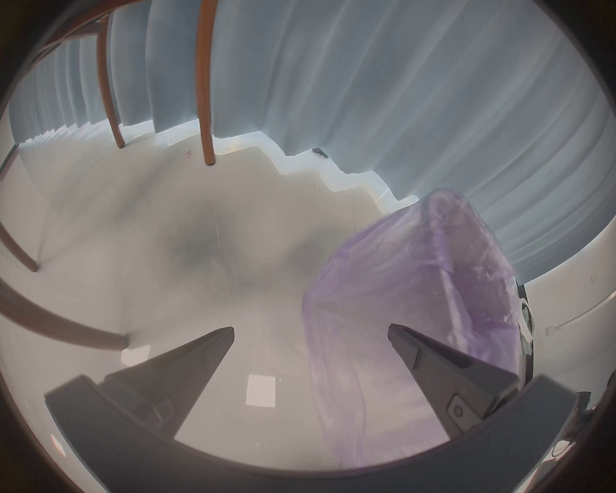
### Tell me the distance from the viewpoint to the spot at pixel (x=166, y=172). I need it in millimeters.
307 millimeters

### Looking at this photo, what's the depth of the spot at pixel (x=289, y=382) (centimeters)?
22.4 centimeters

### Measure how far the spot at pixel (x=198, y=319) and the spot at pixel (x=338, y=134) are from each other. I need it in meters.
0.528 meters

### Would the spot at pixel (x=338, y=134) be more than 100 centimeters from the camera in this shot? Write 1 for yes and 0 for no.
0

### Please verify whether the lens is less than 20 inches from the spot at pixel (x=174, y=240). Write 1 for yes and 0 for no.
1

